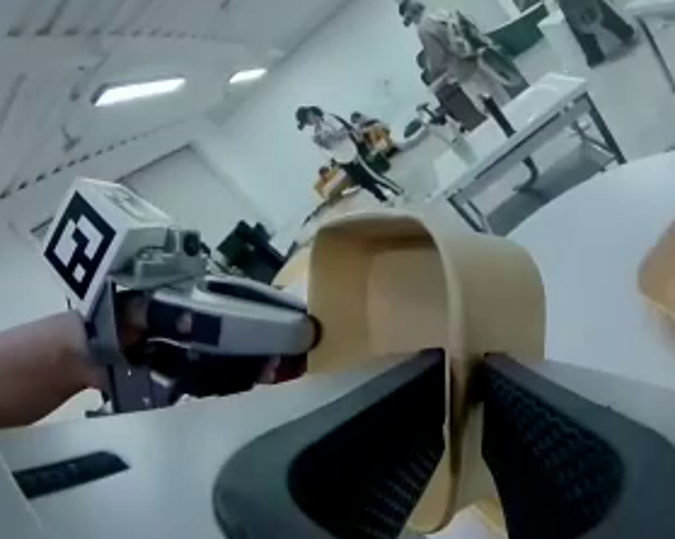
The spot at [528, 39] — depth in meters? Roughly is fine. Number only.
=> 4.4
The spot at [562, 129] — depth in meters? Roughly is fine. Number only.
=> 1.1
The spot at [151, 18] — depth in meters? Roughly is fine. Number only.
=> 2.5
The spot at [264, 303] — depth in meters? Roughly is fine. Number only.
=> 0.3
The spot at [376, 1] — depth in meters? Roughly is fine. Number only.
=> 4.6
